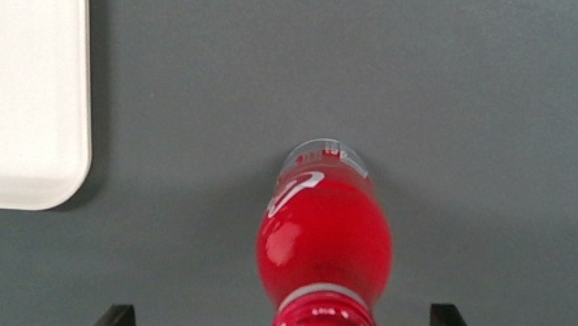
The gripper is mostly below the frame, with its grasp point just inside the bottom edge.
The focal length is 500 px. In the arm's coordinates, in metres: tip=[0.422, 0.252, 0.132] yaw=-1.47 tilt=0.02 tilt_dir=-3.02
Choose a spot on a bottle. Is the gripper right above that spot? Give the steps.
Bottle: at (324, 251)
Going straight down, the gripper lands at: (277, 314)
Gap right in the image ~ 0.015 m
Gap up in the image ~ 0.016 m
Image right, in the arm's axes = (cos(yaw), sin(yaw)) = (cos(-1.47), sin(-1.47)) = (0.101, -0.995)
Image up, in the arm's axes = (-sin(yaw), cos(yaw)) = (0.995, 0.101)
Move = gap right * image right + gap up * image up = 0.015 * (0.101, -0.995) + 0.016 * (0.995, 0.101) = (0.017, -0.013) m
New position = tip + move = (0.422, 0.252) + (0.017, -0.013) = (0.439, 0.239) m
Length of the move = sqrt(0.017**2 + (-0.013)**2) = 0.021 m
Lined up (within 0.02 m)? 0.021 >= 0.02, so no
